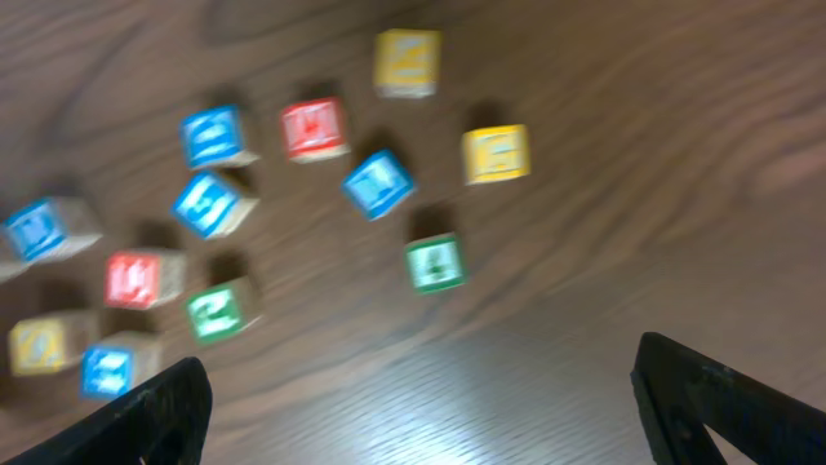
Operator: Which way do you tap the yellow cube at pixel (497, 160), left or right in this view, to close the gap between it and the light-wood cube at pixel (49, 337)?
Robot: left
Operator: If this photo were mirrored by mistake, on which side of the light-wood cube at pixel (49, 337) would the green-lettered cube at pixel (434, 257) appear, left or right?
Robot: left
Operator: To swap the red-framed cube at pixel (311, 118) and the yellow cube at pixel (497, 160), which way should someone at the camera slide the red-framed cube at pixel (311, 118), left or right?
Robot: right
